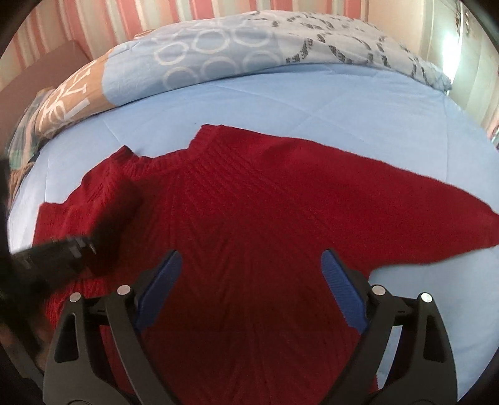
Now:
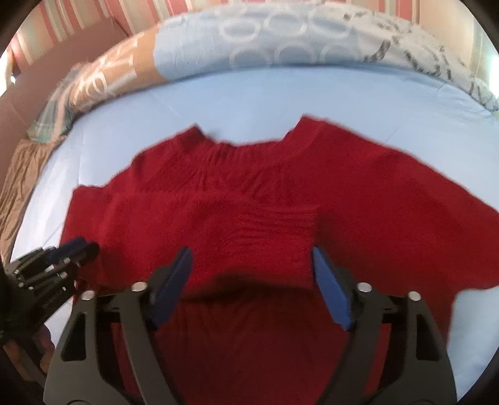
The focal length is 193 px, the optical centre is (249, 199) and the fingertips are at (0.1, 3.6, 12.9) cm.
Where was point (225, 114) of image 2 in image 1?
[151, 133]
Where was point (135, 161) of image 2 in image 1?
[84, 180]
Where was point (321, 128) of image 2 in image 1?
[216, 133]
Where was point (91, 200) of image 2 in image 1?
[53, 214]
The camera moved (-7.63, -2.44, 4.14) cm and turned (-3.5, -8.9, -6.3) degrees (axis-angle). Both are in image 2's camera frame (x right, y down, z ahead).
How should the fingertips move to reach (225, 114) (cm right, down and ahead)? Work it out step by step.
In image 1: (151, 133)
Lens distortion: too large to triangulate
Depth by eye ≈ 27.4 cm
Right of the camera ≈ -3.7 cm
Down from the camera ≈ -13.0 cm
Offset = (right, down, depth) - fingertips = (-3.7, -13.0, 27.4) - (0.1, 3.6, 12.9) = (-3.8, -16.6, 14.5) cm
Would the fingertips close on that exact spot? no
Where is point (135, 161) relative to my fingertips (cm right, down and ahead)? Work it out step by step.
In image 1: (84, 180)
Lens distortion: too large to triangulate
Depth by eye ≈ 24.0 cm
Right of the camera ≈ -16.4 cm
Down from the camera ≈ -5.4 cm
Offset = (right, down, depth) - fingertips = (-16.4, -5.4, 24.0) - (0.1, 3.6, 12.9) = (-16.5, -9.0, 11.1) cm
Would the fingertips close on that exact spot? no
